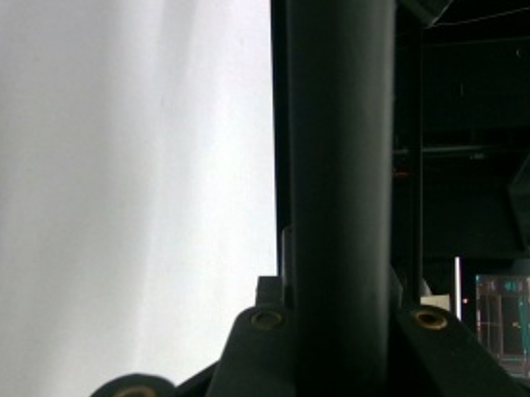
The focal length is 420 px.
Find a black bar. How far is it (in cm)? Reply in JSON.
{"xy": [342, 29], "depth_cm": 4.7}
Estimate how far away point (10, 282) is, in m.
0.125
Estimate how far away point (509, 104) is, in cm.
155.1
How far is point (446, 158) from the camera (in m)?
1.888
